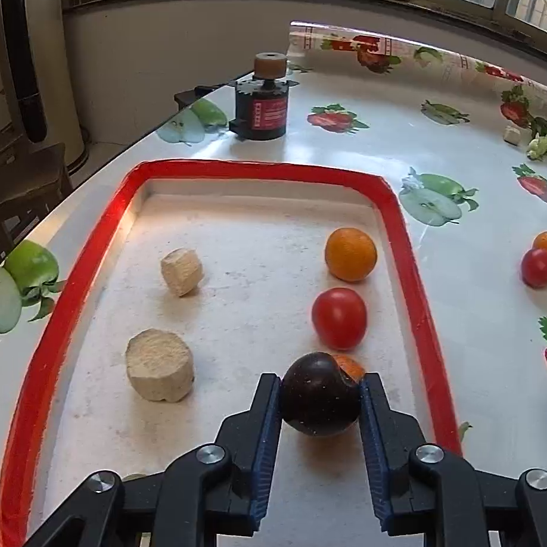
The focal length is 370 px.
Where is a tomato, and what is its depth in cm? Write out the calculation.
Location: (338, 314)
Edge pixels: (311, 318), (366, 318)
Apparent size = 366 − 311 = 55 px
Real size ≈ 2.9 cm
Depth = focal length × real size / apparent size = 370 × 2.9 / 55 = 19.5 cm
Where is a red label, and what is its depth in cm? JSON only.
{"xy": [269, 115], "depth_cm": 34.6}
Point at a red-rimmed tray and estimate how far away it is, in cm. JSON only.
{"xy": [43, 387], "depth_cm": 14.2}
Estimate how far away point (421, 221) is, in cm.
30.2
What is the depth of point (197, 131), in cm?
34.9
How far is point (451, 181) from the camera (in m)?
0.355
